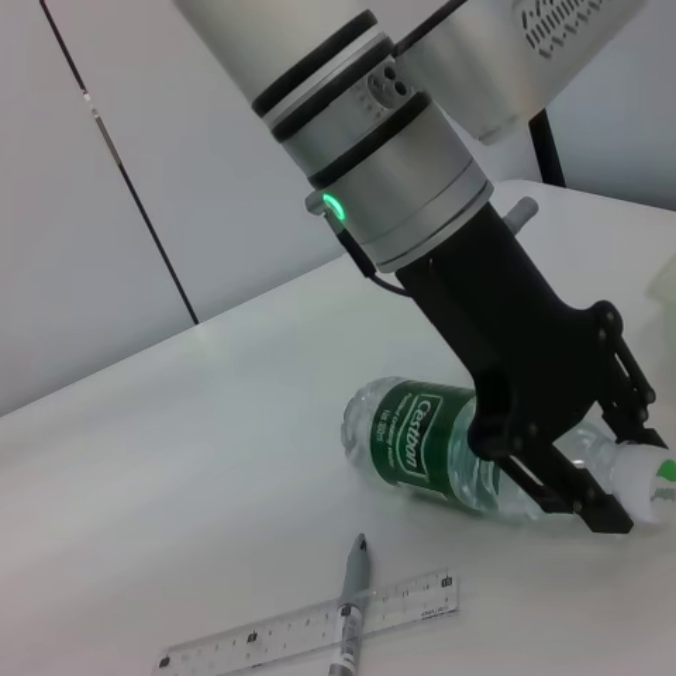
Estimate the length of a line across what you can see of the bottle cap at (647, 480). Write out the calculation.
True size ~ 3.3 cm
Edge pixels: (647, 445), (647, 523)
Apparent size = 523 - 445 = 78 px
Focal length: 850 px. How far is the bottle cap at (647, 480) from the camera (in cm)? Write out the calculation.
Distance from the camera = focal length * true size / apparent size = 850 * 3.3 / 78 = 36.0 cm
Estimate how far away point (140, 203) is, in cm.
78.7
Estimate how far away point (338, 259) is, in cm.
86.0
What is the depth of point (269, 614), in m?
0.423
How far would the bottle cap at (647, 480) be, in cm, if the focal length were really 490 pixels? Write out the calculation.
Distance from the camera = focal length * true size / apparent size = 490 * 3.3 / 78 = 20.7 cm
